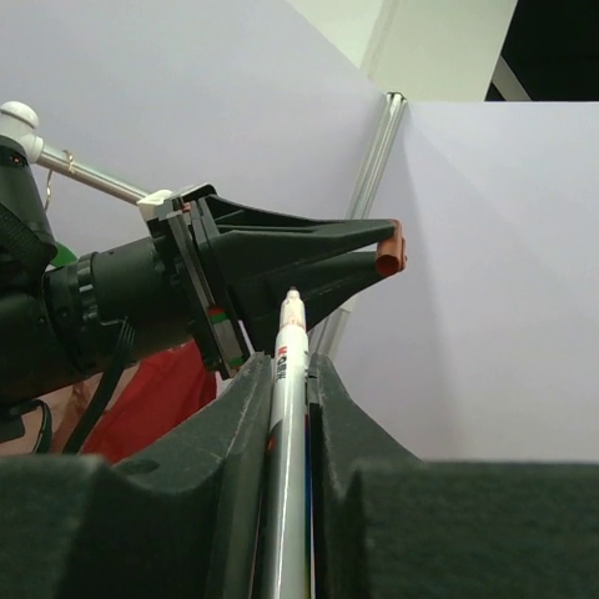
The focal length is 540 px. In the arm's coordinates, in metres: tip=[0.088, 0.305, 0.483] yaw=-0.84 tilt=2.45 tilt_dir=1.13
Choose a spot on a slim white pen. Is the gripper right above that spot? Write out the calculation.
Slim white pen: at (286, 555)
Going straight down, the gripper lands at: (292, 366)
Offset right in the picture ~ 0.010 m
Offset up in the picture ~ -0.062 m
Picture right, in the arm's axes = (cos(yaw), sin(yaw)) = (cos(-0.84), sin(-0.84)) = (0.667, -0.745)
Picture up, in the arm's axes = (-sin(yaw), cos(yaw)) = (0.745, 0.667)
Move = offset right * picture right + offset up * picture up = 0.010 * (0.667, -0.745) + (-0.062) * (0.745, 0.667) = (-0.040, -0.049) m
Goal = tip + move = (0.088, 0.305) + (-0.040, -0.049) = (0.048, 0.256) m
Length of the move = sqrt((-0.040)**2 + (-0.049)**2) = 0.063 m
Lined up (within 0.02 m)? 0.063 >= 0.02, so no
